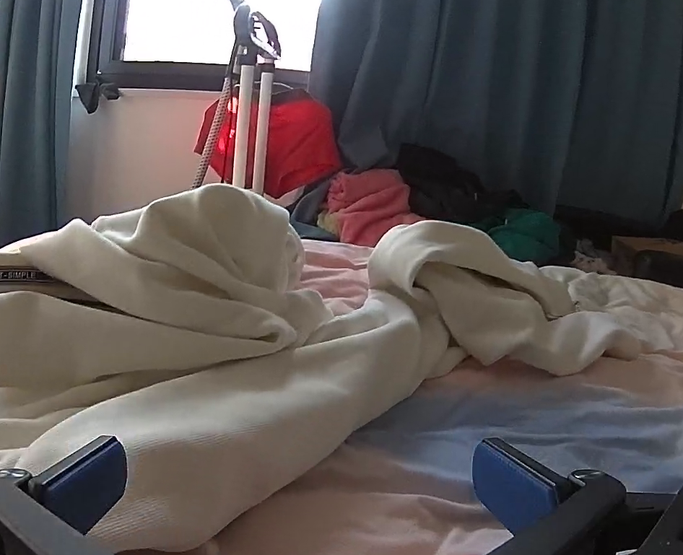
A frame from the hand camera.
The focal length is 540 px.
(1) Which object, point column 333, row 485 or point column 389, row 92, has more distance to the camera?
Solution: point column 389, row 92
(2) Would you say point column 159, row 402 or point column 320, row 232 is farther from the camera?
Solution: point column 320, row 232
(3) Range to point column 627, row 120 in m?
Solution: 1.86
(4) Give me the depth of point column 405, row 151. (in m)
Solution: 1.78
